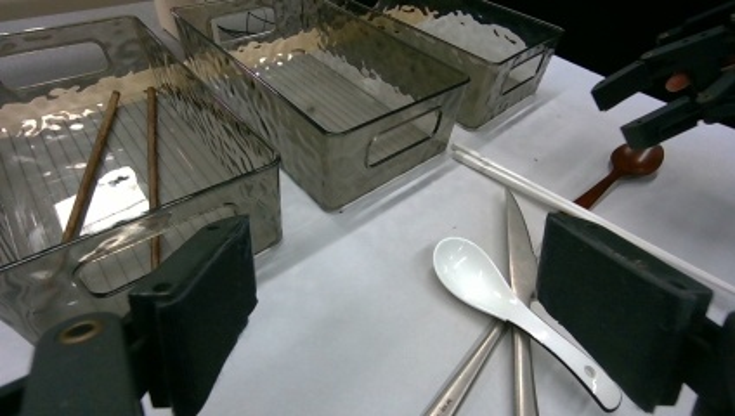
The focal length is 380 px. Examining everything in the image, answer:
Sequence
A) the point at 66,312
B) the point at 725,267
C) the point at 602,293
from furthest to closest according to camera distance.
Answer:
the point at 725,267 > the point at 66,312 > the point at 602,293

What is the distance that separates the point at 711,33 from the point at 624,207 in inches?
5.71

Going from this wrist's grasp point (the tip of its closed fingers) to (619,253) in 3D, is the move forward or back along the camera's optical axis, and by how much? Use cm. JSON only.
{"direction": "back", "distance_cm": 4.0}

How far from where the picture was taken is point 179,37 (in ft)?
1.25

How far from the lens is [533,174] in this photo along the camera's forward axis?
0.36 metres

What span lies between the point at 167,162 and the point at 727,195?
0.53m

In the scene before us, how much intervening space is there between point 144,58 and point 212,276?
0.39m

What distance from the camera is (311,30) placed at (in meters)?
0.47

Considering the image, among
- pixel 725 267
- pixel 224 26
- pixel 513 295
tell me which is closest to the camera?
pixel 513 295

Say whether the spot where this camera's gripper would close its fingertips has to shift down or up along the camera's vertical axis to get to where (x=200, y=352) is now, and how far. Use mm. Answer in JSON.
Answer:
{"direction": "down", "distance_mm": 19}

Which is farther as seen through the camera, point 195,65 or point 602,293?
point 195,65

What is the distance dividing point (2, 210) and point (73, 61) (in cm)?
15.2

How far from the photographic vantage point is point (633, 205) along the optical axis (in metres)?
0.35

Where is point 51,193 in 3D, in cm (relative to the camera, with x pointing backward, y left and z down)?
(-28.5, 24.1, -1.2)

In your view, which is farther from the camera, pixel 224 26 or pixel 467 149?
pixel 224 26

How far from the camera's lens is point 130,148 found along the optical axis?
1.079ft

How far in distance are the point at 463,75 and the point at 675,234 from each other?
230 millimetres

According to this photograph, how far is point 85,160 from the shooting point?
31.3 cm

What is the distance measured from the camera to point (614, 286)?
0.238 feet

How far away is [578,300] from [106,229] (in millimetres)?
195

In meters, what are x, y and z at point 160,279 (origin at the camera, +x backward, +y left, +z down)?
(-0.066, 0.036, 0.013)

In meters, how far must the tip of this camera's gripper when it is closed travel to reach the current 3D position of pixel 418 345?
0.14

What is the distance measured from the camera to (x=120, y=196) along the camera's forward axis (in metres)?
0.29

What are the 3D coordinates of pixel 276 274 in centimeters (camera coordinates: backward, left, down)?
(-25.8, 6.2, 4.5)

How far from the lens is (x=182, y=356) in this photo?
6.4 centimetres

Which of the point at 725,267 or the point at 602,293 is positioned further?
the point at 725,267

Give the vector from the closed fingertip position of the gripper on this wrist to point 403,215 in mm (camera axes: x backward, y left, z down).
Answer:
(-194, -20, -2)
